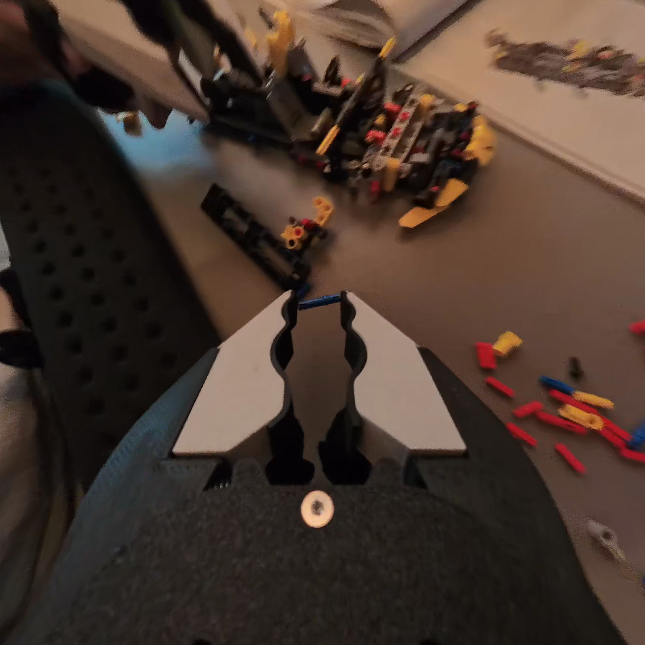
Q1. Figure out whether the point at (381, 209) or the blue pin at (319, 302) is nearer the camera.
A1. The blue pin at (319, 302)

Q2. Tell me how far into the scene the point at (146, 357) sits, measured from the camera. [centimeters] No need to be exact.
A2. Approximately 16 cm

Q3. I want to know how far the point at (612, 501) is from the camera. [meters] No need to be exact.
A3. Approximately 0.14 m

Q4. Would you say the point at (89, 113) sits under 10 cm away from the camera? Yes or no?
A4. No

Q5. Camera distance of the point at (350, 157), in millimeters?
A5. Approximately 209 mm

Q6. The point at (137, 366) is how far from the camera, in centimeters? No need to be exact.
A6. Approximately 16 cm

